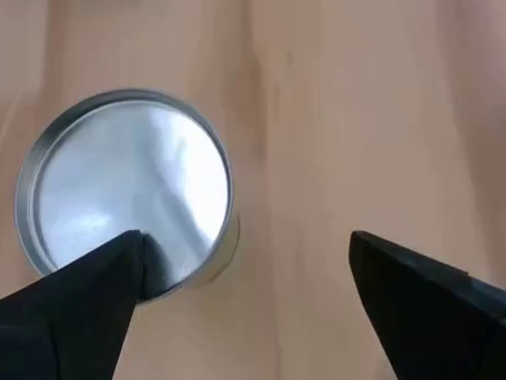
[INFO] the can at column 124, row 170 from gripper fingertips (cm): 4.6
